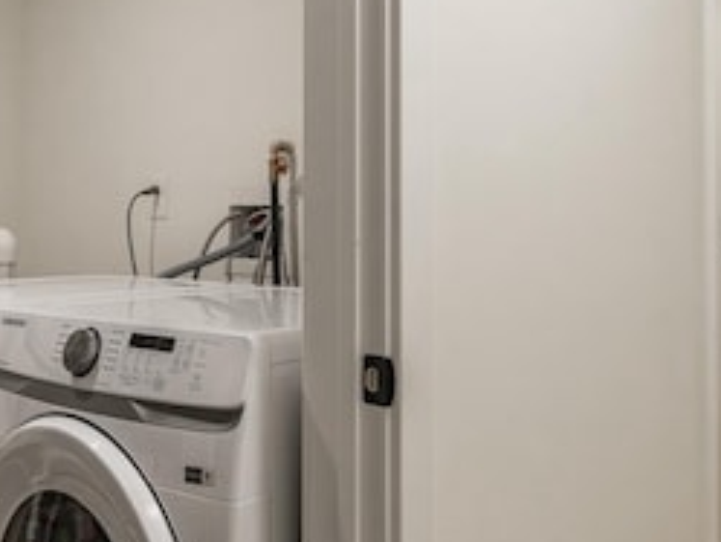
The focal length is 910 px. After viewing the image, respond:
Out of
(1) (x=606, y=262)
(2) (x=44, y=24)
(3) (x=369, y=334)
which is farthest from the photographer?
(2) (x=44, y=24)

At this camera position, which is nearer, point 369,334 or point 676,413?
point 369,334

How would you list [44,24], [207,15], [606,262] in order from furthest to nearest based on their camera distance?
[44,24] > [207,15] > [606,262]

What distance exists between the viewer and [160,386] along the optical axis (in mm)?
1229

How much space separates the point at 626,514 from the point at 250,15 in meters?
1.68

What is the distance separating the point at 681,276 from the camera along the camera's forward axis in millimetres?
1765

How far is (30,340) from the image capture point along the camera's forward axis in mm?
1442

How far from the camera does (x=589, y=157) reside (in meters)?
1.45

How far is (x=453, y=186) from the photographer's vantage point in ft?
3.80

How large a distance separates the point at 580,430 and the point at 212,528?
0.61 metres

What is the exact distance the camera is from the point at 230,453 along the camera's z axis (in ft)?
3.77

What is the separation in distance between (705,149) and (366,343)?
108 centimetres

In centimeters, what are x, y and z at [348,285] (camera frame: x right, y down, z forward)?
(-1, 2, 108)

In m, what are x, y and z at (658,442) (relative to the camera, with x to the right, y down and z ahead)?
(0.54, 0.31, 1.68)

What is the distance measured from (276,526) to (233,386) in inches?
7.4

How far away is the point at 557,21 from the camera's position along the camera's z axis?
137cm

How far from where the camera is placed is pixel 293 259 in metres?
2.46

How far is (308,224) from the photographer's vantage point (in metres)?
1.11

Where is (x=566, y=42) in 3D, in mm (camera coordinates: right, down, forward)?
(313, -350, 1389)

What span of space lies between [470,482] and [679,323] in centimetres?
75

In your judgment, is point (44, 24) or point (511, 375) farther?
point (44, 24)

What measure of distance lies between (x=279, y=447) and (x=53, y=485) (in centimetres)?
38

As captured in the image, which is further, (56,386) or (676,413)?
(676,413)
